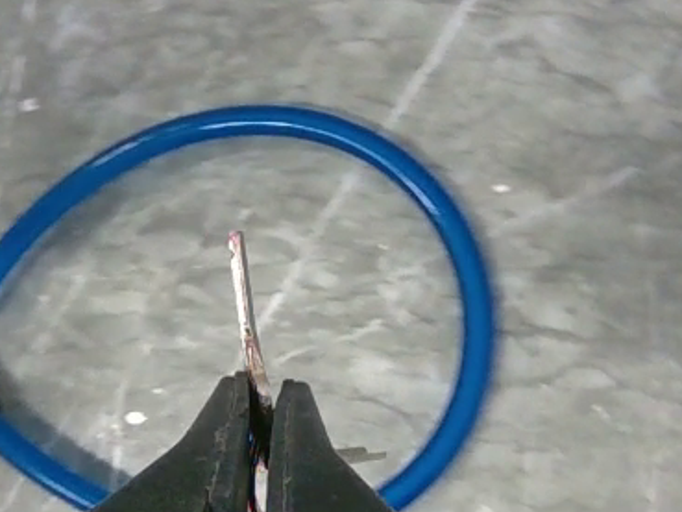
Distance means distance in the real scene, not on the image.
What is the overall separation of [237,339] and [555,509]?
0.135 m

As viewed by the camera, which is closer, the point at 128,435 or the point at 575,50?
the point at 575,50

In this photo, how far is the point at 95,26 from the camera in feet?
1.111

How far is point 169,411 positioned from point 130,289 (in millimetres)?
53

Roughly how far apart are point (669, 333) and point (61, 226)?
24.3 cm

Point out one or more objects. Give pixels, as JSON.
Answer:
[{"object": "small metal key", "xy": [244, 316]}]

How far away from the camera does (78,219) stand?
0.335m

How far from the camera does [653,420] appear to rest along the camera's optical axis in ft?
0.937

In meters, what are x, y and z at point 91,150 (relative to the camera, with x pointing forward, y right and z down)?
(0.336, -0.106, -0.044)

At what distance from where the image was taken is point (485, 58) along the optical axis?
30.5cm

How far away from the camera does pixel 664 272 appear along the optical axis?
0.288m

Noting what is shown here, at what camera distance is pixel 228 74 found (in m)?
0.325

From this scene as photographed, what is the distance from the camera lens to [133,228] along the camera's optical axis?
330 mm

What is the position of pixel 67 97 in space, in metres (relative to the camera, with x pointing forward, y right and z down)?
(0.340, -0.117, -0.068)

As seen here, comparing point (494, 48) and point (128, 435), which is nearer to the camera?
point (494, 48)

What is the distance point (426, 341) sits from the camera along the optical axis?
0.303 meters

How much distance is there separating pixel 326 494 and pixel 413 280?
0.221m

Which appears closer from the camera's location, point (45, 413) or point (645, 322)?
point (645, 322)
